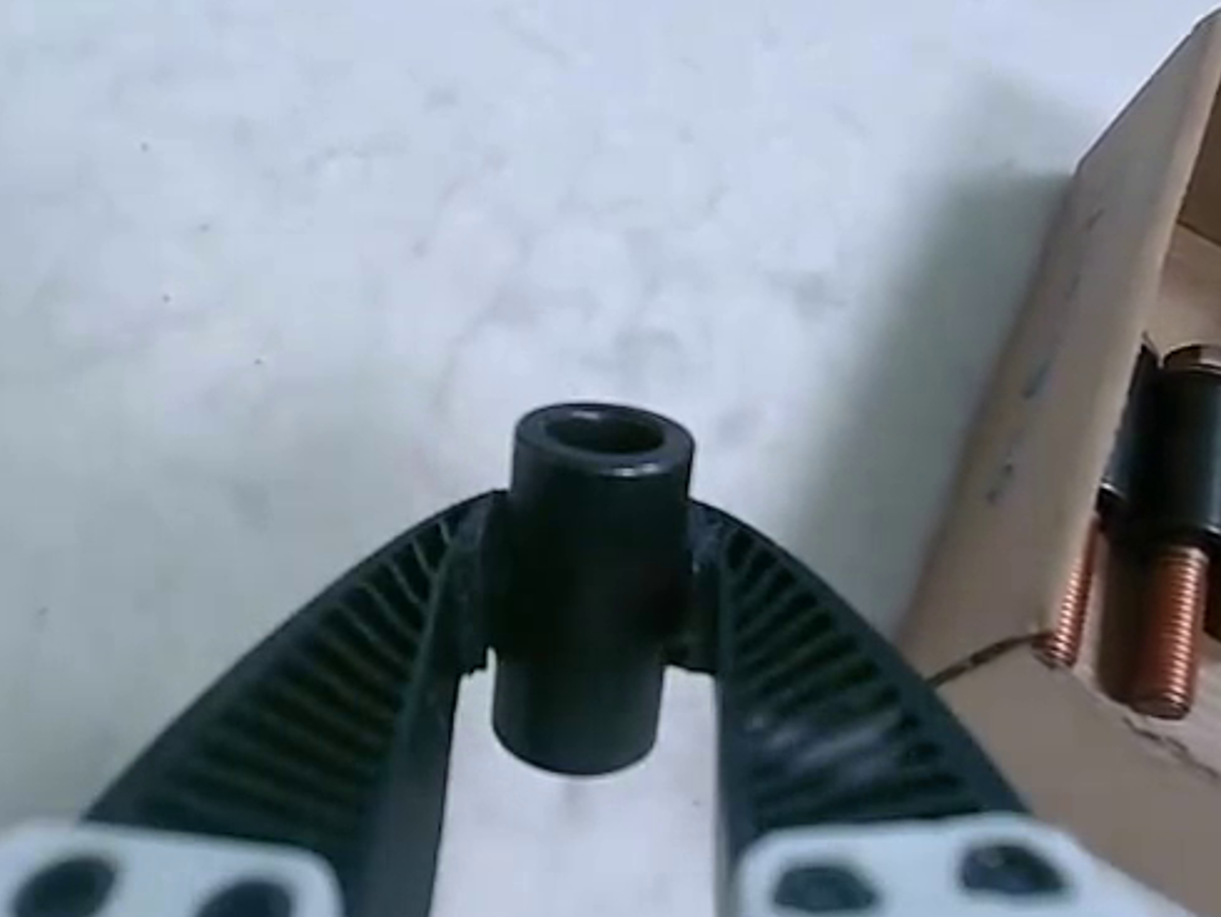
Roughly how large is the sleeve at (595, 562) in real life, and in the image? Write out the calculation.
True size ≈ 4.2 cm
Opposite edges: (572, 772), (613, 403)
Size in the image = sqrt((613 - 572)^2 + (772 - 403)^2) = 371 px
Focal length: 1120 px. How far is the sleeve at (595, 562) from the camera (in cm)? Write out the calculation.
Depth = focal length * true size / size in the image = 1120 * 4.2 / 371 = 12.7 cm
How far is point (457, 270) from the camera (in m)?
0.22
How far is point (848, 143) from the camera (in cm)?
25.9
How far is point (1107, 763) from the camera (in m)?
0.16
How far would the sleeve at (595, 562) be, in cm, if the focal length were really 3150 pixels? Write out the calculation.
Depth = focal length * true size / size in the image = 3150 * 4.2 / 371 = 35.7 cm
